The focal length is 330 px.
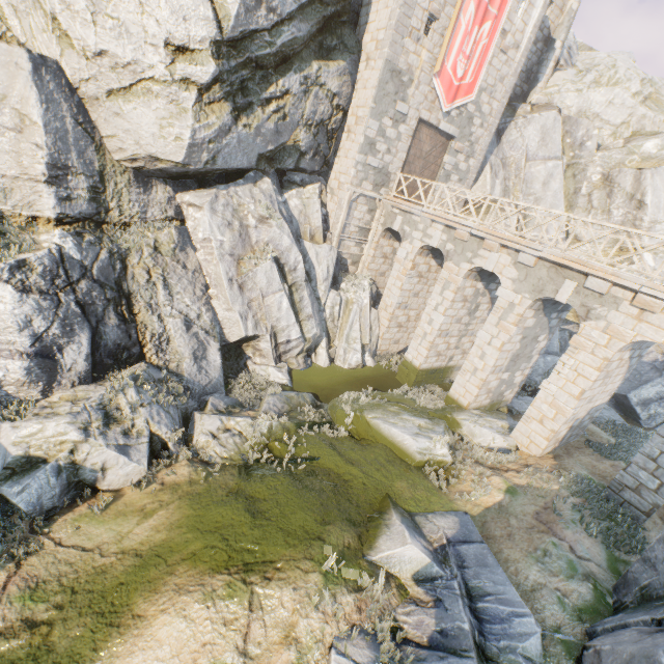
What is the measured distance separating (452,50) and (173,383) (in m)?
19.4

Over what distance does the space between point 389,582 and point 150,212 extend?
13723 mm

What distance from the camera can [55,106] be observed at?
1034 centimetres

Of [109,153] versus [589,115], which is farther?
[589,115]

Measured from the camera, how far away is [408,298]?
706 inches

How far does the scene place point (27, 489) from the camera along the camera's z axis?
24.0 feet

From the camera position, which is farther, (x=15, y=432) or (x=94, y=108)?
(x=94, y=108)

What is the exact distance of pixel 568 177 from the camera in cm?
2384

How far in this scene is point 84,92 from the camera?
36.4 ft

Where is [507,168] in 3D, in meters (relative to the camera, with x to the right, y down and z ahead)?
(11.97, -11.12, 22.59)

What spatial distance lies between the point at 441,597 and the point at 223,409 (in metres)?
8.52

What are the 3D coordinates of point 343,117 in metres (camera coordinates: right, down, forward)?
(0.60, -10.72, 16.61)

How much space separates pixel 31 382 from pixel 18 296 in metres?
2.31

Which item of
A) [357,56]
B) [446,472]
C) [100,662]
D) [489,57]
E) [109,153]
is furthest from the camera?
[489,57]

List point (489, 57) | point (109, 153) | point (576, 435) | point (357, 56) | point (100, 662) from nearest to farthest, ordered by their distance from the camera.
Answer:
point (100, 662), point (109, 153), point (576, 435), point (357, 56), point (489, 57)

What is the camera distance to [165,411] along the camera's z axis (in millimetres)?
10312

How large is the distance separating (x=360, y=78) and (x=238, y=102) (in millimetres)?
6878

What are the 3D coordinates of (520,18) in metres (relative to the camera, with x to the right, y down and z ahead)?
(9.62, -16.04, 16.97)

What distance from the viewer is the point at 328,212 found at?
18281mm

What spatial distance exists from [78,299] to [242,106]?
9.16 metres

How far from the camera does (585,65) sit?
24.2 metres

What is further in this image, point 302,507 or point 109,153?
point 109,153

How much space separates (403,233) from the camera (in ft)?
56.3
